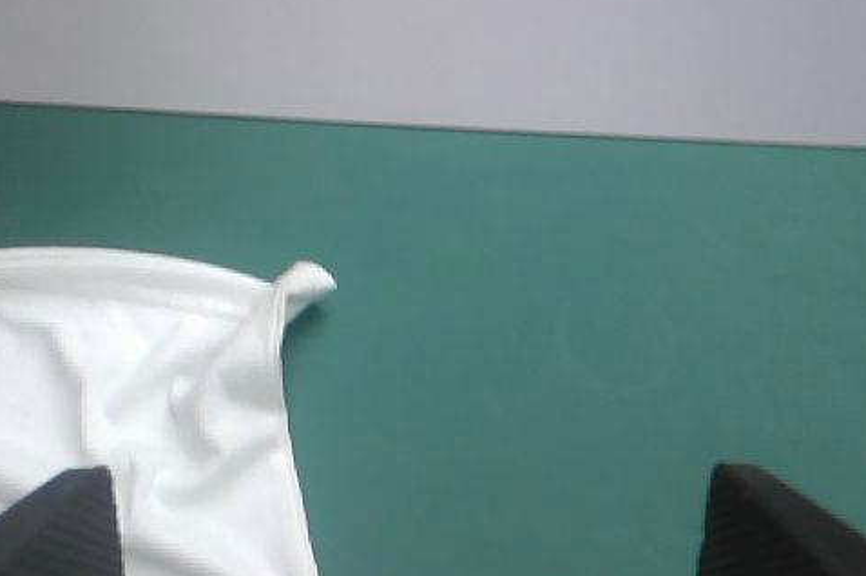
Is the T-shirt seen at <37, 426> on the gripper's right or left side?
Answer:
left
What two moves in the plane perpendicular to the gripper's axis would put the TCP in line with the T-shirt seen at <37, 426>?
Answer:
15.8 cm to the left, 12.0 cm down
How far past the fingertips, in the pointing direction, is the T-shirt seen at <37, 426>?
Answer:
24.2 cm
